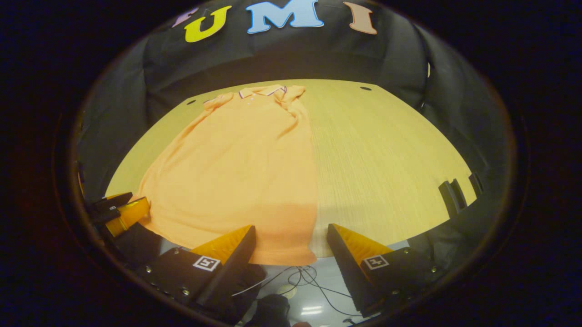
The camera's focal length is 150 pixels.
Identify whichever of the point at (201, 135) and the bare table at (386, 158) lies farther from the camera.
the point at (201, 135)
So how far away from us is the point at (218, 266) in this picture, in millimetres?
about 62 millimetres
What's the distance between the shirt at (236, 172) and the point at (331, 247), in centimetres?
about 17.0 centimetres
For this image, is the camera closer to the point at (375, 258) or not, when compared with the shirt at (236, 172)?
yes
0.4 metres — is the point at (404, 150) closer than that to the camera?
yes
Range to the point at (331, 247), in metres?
about 0.122 metres
